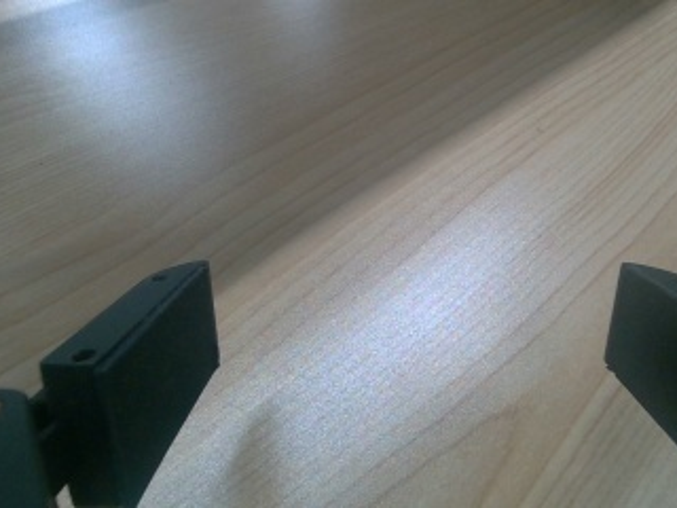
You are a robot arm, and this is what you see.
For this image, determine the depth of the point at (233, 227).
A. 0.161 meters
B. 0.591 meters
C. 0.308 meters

A.

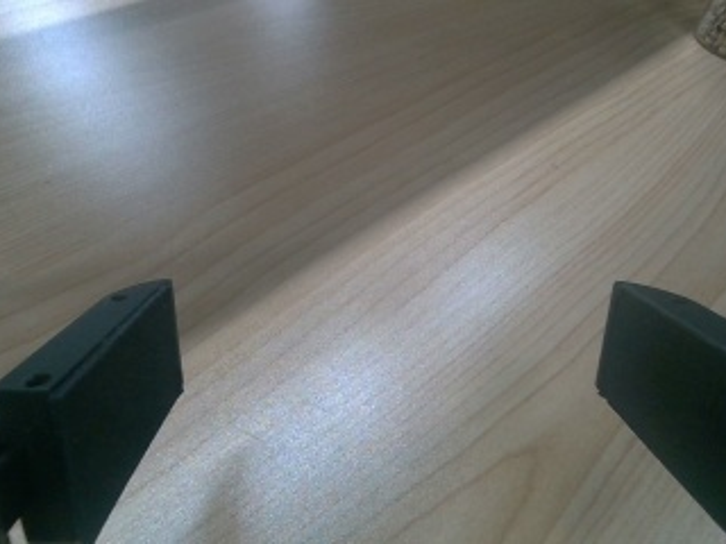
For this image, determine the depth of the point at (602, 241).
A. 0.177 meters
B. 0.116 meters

A.

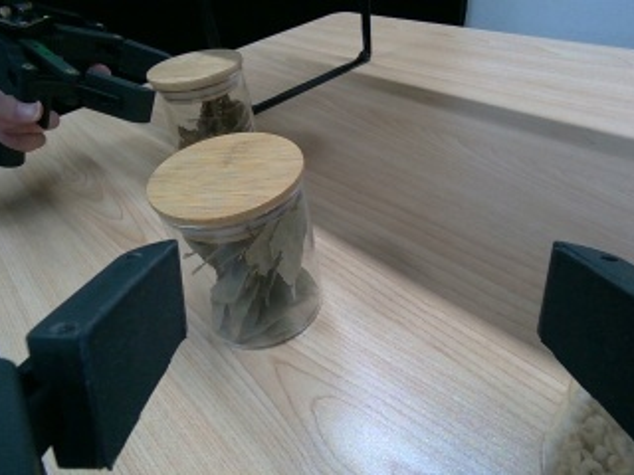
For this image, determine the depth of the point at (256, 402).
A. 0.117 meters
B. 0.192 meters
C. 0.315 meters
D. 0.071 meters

B.

